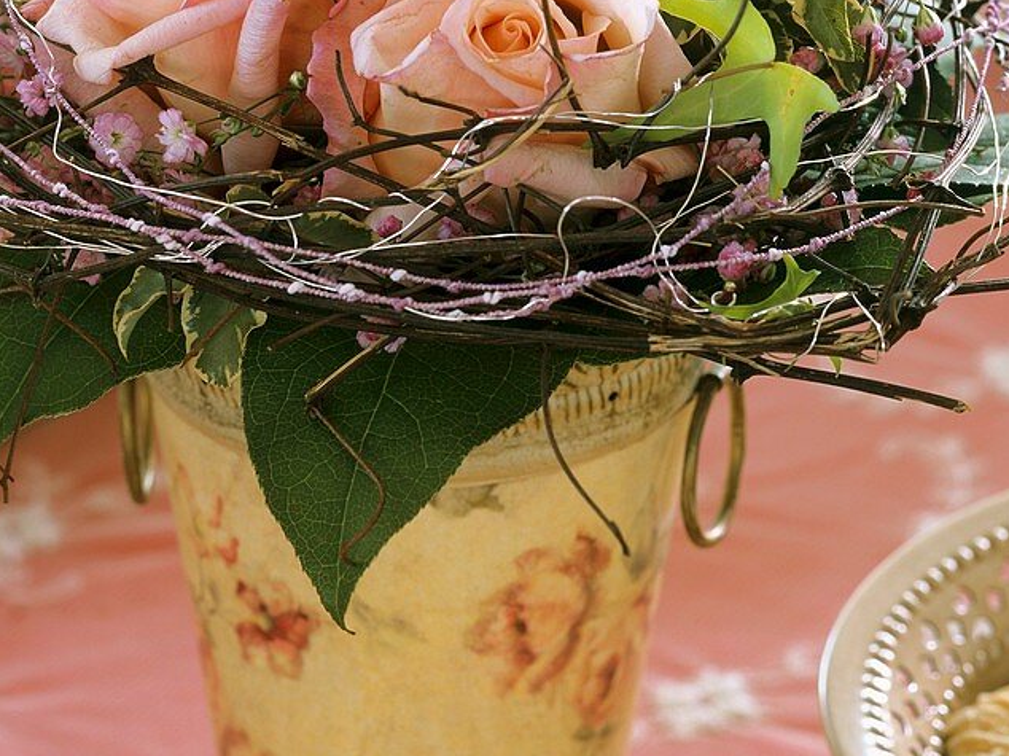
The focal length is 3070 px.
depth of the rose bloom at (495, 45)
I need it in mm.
Its depth is about 500 millimeters.
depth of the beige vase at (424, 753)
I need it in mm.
Its depth is about 588 millimeters.
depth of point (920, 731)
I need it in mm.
Its depth is about 594 millimeters.
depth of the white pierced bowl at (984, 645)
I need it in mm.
Its depth is about 622 millimeters.
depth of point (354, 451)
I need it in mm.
Its depth is about 519 millimeters.
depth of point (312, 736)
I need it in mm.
Its depth is about 593 millimeters.
